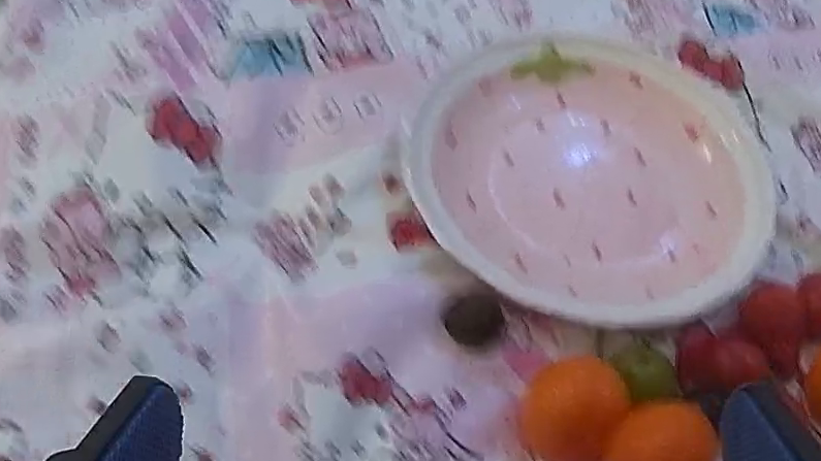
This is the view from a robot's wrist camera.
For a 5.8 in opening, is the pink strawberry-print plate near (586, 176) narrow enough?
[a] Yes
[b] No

b

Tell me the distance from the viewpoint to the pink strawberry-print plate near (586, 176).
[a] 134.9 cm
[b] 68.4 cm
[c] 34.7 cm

c

